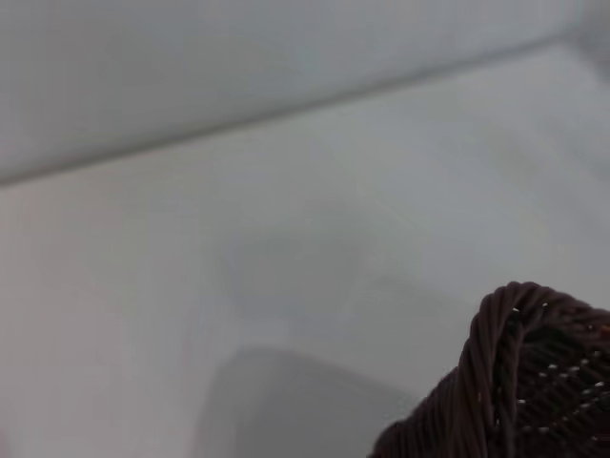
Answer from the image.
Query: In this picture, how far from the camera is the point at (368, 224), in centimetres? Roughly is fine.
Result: ~40 centimetres
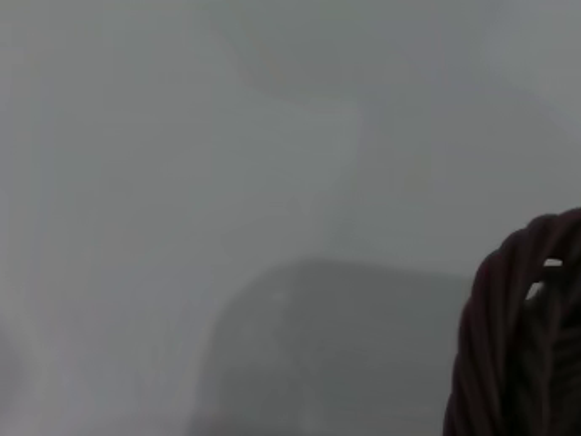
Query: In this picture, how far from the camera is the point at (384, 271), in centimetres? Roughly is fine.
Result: ~28 centimetres
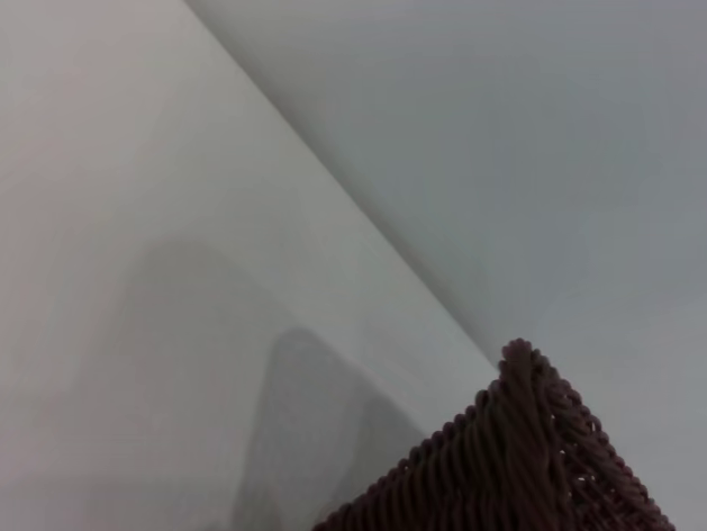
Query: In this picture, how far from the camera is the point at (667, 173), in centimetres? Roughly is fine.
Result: ~37 centimetres
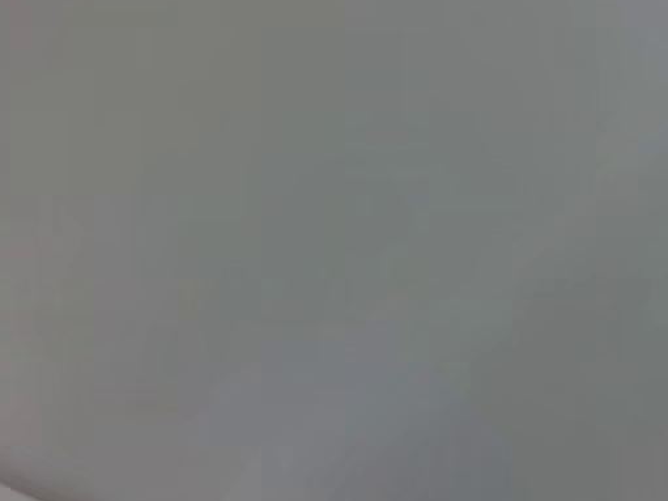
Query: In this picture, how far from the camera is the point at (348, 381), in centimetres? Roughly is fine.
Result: ~37 centimetres
